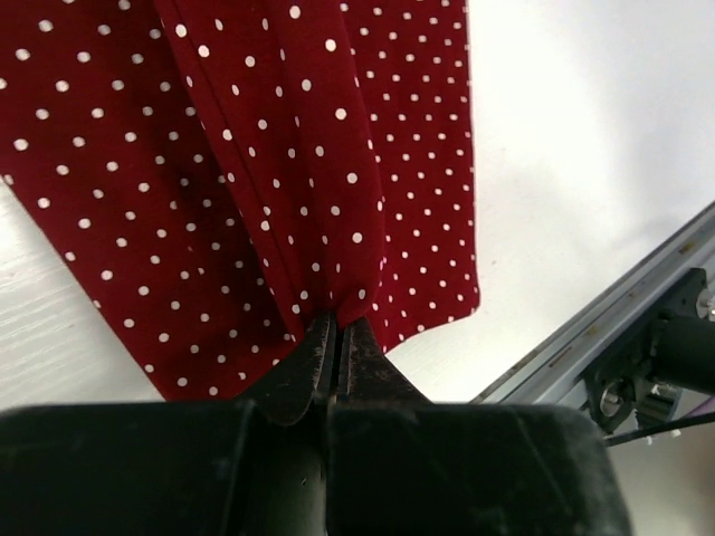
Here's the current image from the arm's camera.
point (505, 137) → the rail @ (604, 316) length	18.7 centimetres
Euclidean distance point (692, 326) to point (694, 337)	1.3 centimetres
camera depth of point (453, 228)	23.1 centimetres
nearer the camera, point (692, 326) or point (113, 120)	Point (113, 120)
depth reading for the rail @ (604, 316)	35.8 centimetres
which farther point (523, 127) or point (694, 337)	Point (694, 337)
